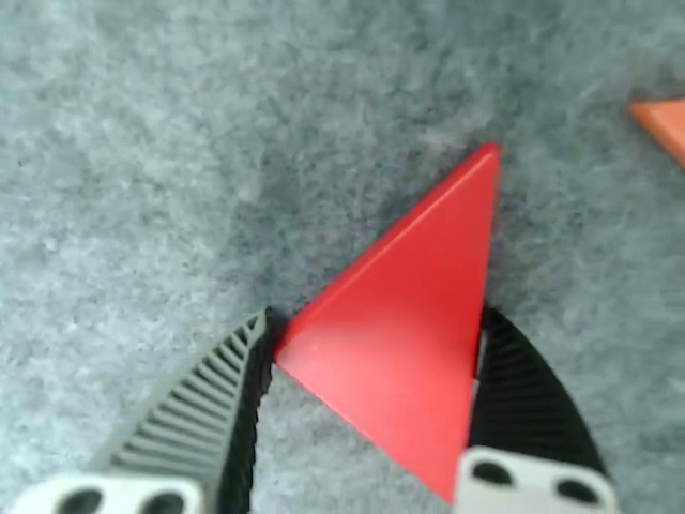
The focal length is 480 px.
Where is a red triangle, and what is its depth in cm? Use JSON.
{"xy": [381, 347], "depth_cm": 11.4}
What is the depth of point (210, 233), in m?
0.109
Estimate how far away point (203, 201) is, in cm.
10.5
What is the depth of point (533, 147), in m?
0.102
